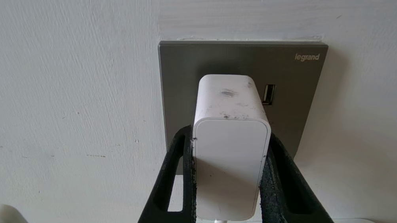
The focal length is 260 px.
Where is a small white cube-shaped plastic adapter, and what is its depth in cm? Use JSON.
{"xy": [230, 158], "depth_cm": 10.3}
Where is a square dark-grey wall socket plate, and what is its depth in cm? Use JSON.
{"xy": [297, 95], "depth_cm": 14.4}
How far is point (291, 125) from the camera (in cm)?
15.6
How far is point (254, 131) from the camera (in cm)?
9.6
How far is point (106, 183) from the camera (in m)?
0.195
